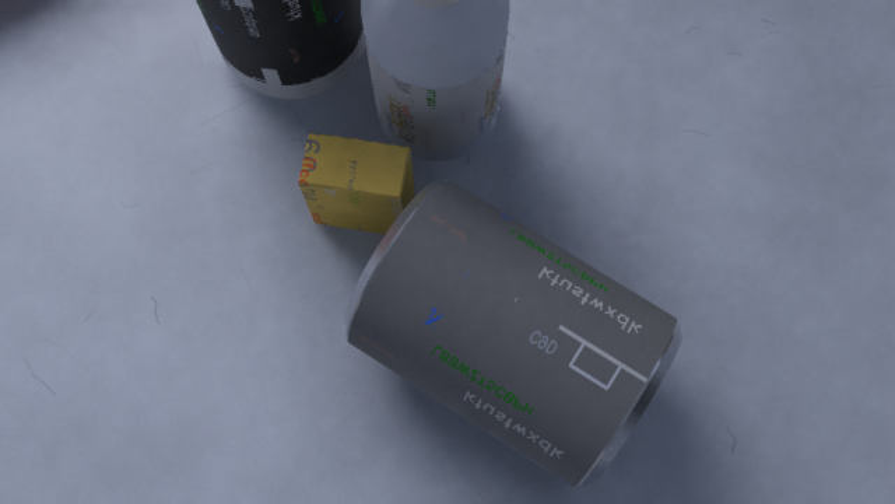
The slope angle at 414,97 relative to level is 90°.
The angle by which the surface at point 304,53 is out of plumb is 0°.
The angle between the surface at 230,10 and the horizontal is 90°.
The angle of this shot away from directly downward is 15°.
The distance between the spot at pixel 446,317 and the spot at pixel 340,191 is 7 cm.
